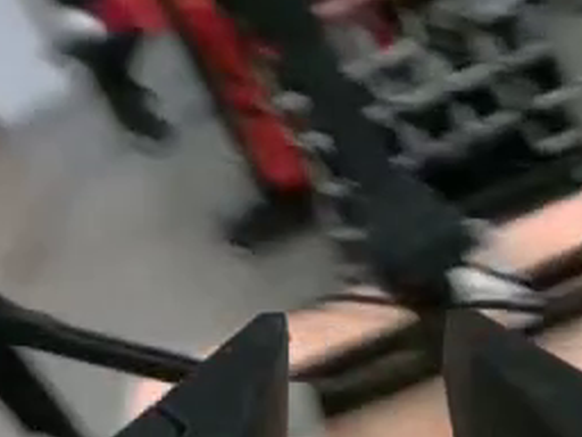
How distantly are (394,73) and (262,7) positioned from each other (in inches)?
65.90

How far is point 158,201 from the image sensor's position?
375.4 centimetres

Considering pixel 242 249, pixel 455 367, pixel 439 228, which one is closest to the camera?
pixel 455 367

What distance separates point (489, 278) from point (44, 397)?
16.30 inches

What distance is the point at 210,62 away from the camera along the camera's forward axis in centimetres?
259.3

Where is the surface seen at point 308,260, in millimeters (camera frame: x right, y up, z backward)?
(60, -146, -2567)

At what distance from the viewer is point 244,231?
2.826 meters

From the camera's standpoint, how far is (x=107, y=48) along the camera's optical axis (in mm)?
3683

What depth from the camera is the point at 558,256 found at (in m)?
0.698

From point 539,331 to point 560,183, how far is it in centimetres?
183.6

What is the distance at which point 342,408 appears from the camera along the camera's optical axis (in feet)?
2.220

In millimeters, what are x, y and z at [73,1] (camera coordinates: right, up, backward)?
(-1153, 1155, -3884)

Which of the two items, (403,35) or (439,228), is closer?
(439,228)

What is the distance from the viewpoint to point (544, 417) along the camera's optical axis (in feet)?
0.232

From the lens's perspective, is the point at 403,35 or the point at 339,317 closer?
the point at 339,317

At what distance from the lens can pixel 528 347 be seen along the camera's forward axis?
0.293 ft

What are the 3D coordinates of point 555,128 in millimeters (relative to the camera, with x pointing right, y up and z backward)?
(826, 280, -2280)

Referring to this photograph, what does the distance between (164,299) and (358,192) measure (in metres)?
2.279

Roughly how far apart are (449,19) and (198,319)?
1.289m

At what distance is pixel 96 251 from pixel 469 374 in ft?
11.736

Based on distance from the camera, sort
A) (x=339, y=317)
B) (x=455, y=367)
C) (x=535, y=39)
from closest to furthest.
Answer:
1. (x=455, y=367)
2. (x=339, y=317)
3. (x=535, y=39)

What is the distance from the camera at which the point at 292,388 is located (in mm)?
614

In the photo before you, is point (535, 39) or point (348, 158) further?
point (535, 39)
